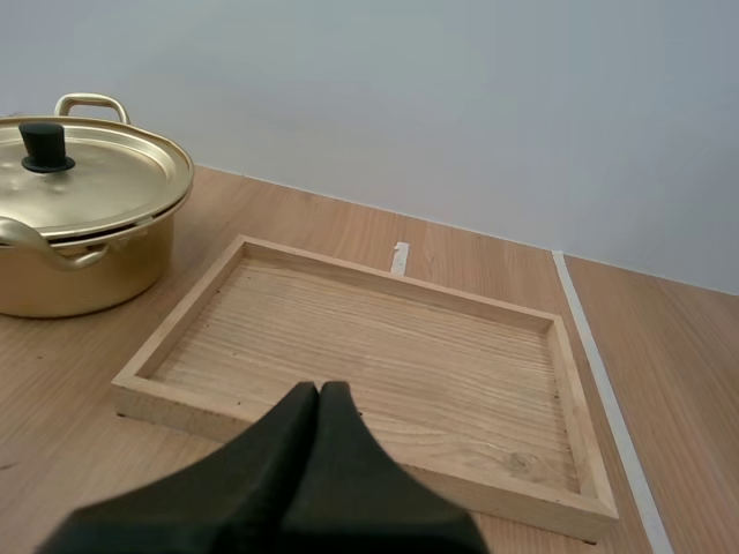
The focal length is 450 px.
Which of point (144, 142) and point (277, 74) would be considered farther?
point (277, 74)

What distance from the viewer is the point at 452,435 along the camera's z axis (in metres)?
0.26

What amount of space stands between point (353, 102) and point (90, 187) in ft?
0.81

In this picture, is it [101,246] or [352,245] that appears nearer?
[101,246]

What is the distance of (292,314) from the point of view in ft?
1.03

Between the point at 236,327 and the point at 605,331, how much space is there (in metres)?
0.30

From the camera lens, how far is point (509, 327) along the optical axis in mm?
346

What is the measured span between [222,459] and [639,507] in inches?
10.61

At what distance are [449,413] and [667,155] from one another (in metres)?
0.33

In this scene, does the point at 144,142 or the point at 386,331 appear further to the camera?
the point at 144,142

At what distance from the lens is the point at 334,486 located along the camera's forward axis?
6.4cm

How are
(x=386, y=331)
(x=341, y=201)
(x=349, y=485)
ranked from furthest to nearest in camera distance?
1. (x=341, y=201)
2. (x=386, y=331)
3. (x=349, y=485)

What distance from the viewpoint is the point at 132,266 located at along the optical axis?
284 millimetres

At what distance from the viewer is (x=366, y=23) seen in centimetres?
38.5

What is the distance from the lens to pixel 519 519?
0.23 m

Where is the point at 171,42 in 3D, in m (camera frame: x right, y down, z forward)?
(-0.190, -0.227, 0.419)

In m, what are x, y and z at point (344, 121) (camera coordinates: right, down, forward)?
(-0.027, -0.156, 0.437)

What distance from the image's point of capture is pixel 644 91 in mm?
382

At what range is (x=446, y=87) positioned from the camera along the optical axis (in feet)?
1.33

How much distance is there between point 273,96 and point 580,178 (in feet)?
1.02

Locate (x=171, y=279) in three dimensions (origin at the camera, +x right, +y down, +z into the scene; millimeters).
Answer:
(-149, -1, 331)

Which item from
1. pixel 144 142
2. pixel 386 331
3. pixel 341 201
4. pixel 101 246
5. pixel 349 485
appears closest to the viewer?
pixel 349 485

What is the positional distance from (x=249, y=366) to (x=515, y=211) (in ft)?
1.05
